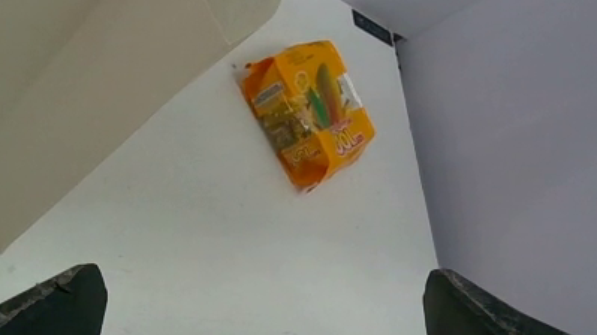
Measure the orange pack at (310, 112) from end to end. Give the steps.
True size ≈ 15.4 cm
Opposite edges: (281, 53), (339, 170)
Size in pixels = sqrt((339 - 281)^2 + (170 - 53)^2) = 131 px
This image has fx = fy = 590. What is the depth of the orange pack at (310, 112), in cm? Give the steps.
Distance from the camera = focal length * true size / size in pixels = 590 * 15.4 / 131 = 69.4 cm
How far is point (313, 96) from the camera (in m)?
0.72
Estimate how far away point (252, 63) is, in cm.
69.2
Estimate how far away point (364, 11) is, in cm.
99.7
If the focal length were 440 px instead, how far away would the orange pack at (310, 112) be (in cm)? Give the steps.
Distance from the camera = focal length * true size / size in pixels = 440 * 15.4 / 131 = 51.7 cm
